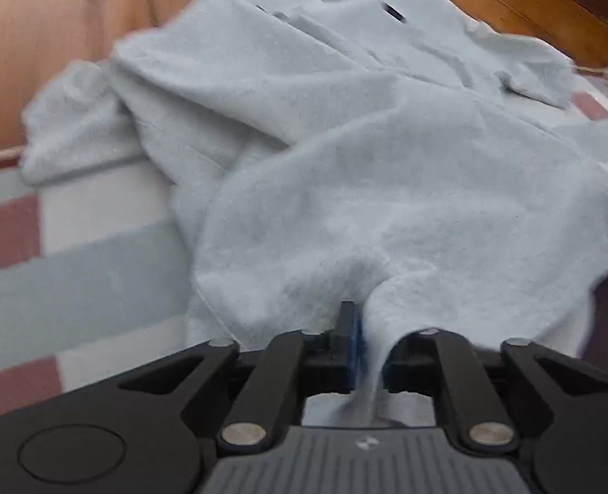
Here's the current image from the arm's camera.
Question: Is the point at <65, 267> in front of the point at <272, 413>, as seen from the camera? Reply YES or NO.
Answer: NO.

Question: the depth at the point at <113, 443>, in cm? Tell me briefly.
Answer: It's roughly 6.1 cm from the lens.

Question: Depth estimate for the point at <21, 151>, please. (in cm) Tell me briefly.
Answer: The point at <21, 151> sits about 27.9 cm away.

Question: Taking depth into account, what's the distance between the point at <272, 413> and the point at <21, 151>, in cm? Tell me briefly.
Answer: 32.3 cm

Question: Could you estimate how far the point at <306, 432> is from the camera, in cm? Tell me briefly.
Answer: 6.6 cm.

Question: Which one is closer up, the point at <455, 405> or the point at <127, 167>? Tell me briefly.
Answer: That's the point at <455, 405>.

Question: how far the point at <127, 167> from the point at <306, 432>
(in cm) Tell me briefly.
Answer: approx 26.1 cm

Question: The point at <65, 267> to the point at <455, 405>, how far, in cm? Tell me briefly.
Answer: Approximately 23.9 cm.

